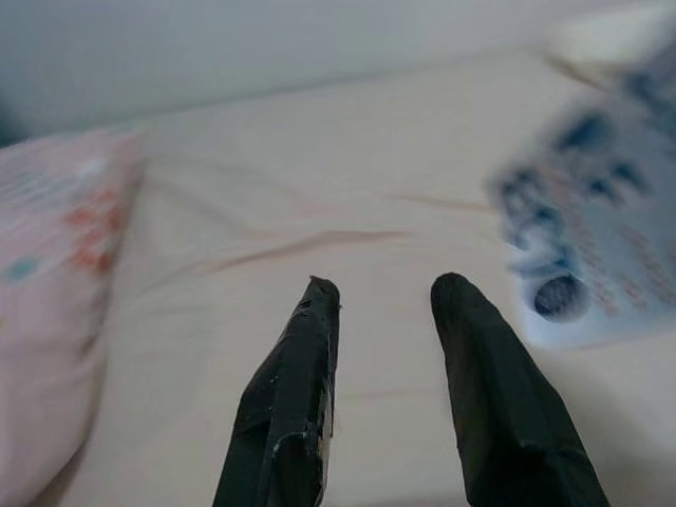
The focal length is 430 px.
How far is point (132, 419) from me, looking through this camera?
17.7 inches

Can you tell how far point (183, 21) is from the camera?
33.7 inches

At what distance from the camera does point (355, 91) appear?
35.6 inches

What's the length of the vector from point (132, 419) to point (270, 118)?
24.4 inches

